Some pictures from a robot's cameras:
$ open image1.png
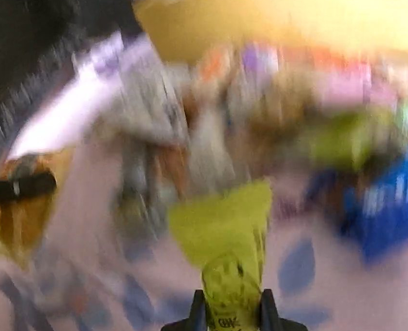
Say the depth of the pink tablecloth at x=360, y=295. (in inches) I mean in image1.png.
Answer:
6.2 inches
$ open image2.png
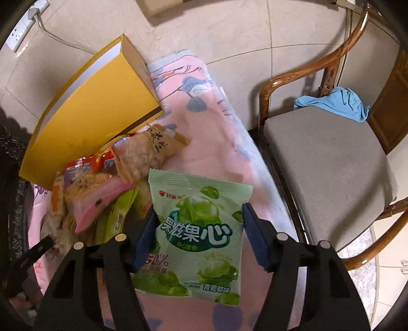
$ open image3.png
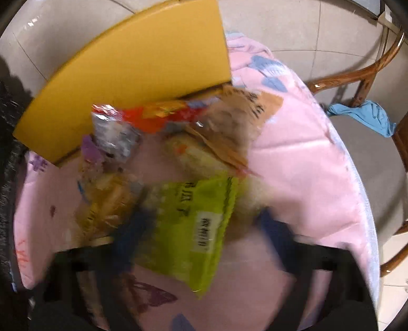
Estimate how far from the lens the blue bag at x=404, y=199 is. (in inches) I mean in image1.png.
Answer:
5.8 inches
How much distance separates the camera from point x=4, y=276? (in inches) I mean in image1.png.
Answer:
12.1 inches
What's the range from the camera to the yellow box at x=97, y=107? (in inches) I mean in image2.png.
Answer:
6.2 inches
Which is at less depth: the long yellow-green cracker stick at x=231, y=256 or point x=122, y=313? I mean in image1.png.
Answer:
the long yellow-green cracker stick at x=231, y=256
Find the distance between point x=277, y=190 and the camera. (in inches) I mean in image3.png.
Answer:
4.8 inches
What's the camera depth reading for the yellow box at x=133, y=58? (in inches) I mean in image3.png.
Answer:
4.5 inches
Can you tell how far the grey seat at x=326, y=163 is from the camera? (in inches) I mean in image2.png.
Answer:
13.7 inches
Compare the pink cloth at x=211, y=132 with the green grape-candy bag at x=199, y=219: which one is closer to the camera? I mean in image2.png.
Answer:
the green grape-candy bag
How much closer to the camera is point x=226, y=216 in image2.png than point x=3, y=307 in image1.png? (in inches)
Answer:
7.0 inches
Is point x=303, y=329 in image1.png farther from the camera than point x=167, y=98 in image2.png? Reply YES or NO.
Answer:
NO
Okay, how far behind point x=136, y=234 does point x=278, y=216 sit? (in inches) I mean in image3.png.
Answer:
0.9 inches
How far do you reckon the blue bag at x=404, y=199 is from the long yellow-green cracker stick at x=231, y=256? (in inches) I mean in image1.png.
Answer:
4.5 inches
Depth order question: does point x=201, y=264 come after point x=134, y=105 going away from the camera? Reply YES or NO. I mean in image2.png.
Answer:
NO
